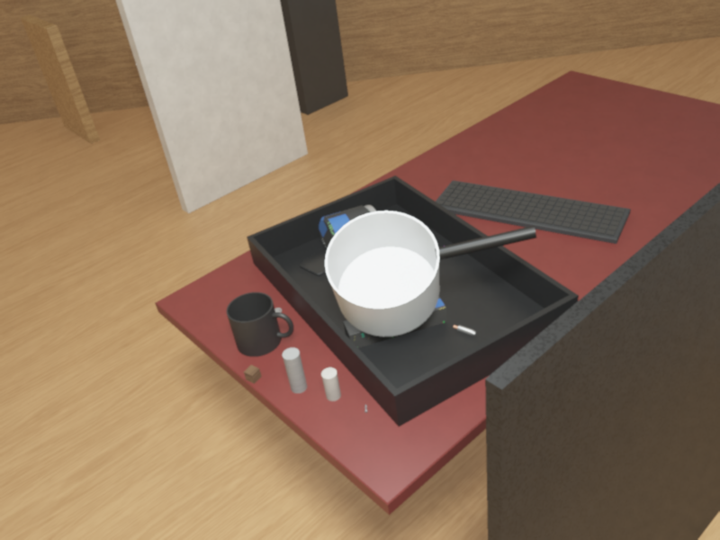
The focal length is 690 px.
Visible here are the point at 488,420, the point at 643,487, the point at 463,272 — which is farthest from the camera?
the point at 463,272

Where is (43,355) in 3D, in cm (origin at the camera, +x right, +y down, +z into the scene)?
(-114.9, 31.2, 251.2)

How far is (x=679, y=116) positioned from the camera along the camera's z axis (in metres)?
1.91

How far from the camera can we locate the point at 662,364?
94.7cm

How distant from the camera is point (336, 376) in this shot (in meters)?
1.19

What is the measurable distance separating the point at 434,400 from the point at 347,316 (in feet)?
0.72

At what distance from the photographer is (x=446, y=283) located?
1439 millimetres

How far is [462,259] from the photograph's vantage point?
1.50 metres

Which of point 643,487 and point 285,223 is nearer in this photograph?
point 643,487

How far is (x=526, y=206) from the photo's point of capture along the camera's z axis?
161.5cm

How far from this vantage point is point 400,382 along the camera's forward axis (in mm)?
1228

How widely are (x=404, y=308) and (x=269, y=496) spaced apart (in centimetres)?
98.2

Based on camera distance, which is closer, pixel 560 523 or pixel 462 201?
pixel 560 523

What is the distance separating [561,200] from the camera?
5.294 feet

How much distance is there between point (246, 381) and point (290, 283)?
0.22 meters

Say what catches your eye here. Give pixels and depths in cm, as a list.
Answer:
- keyboard (535, 211): 159.0 cm
- mug (258, 330): 129.6 cm
- cube (252, 373): 126.5 cm
- pot (394, 269): 132.3 cm

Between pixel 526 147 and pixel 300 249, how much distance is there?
2.328ft

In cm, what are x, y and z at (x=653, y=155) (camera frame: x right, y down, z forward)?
(74.9, -29.2, 176.1)
